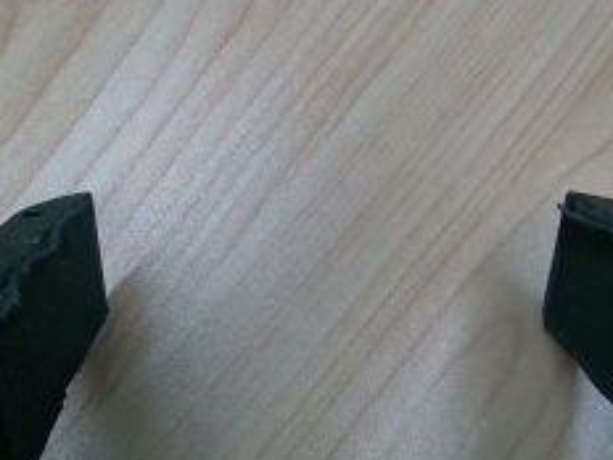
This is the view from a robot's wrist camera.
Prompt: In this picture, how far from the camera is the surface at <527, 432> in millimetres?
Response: About 94 mm.

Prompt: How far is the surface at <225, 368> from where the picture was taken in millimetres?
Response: About 97 mm.

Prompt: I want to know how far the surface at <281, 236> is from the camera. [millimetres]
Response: About 108 mm.

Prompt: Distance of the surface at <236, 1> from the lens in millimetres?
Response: About 132 mm.

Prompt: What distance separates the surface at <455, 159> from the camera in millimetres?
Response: About 116 mm.

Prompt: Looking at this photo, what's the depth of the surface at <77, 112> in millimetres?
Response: About 117 mm.

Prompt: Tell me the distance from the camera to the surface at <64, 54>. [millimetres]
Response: About 124 mm.

